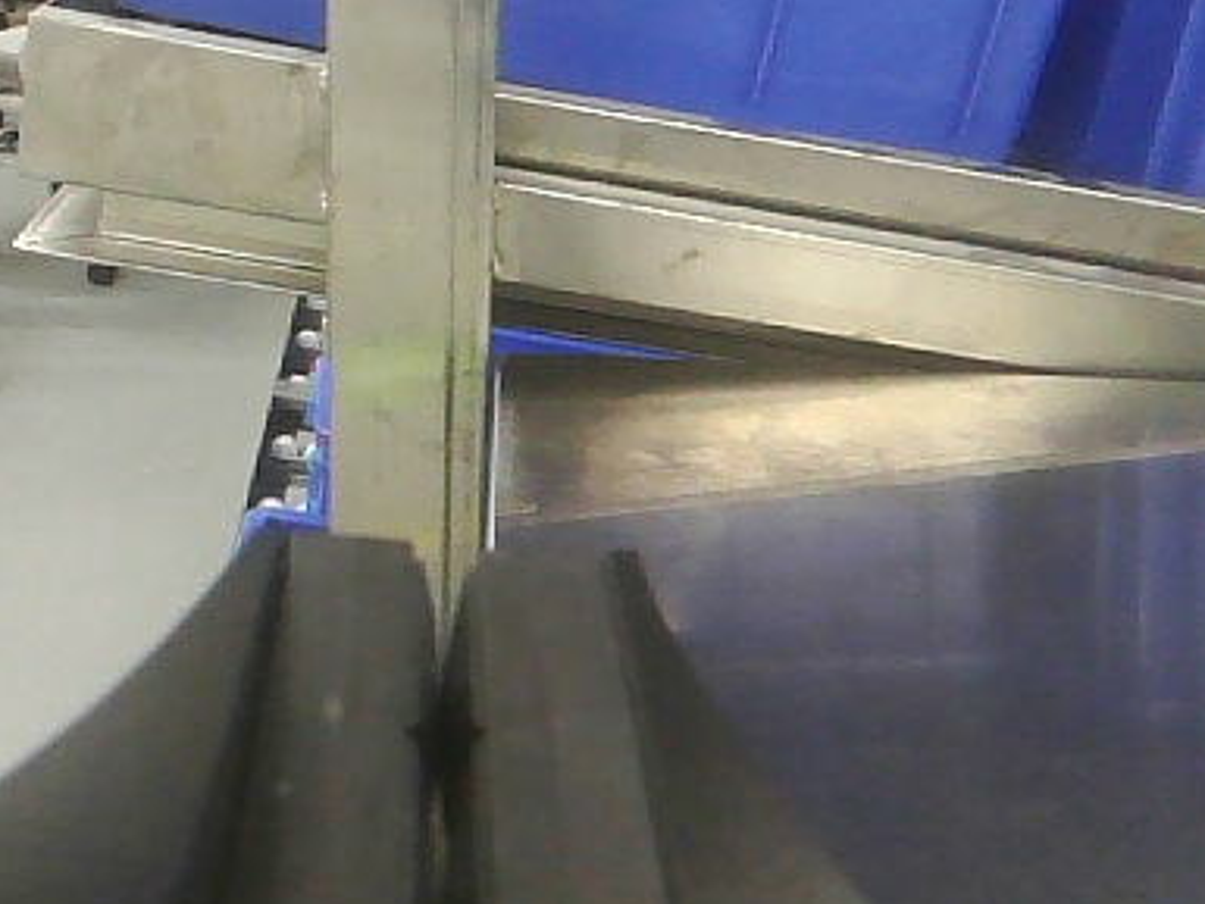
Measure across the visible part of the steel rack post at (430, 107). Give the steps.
Actual size ≈ 6.0 cm
Edges: (330, 107), (492, 107)
Size in pixels = 492 − 330 = 162 px
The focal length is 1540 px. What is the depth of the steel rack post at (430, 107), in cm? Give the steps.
Depth = focal length × actual size / size in pixels = 1540 × 6.0 / 162 = 57.0 cm
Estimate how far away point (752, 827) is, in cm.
8.2
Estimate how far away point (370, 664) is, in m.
0.10
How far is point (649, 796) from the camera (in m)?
0.08
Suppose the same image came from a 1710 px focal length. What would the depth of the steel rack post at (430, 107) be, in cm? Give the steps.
Depth = focal length × actual size / size in pixels = 1710 × 6.0 / 162 = 63.3 cm
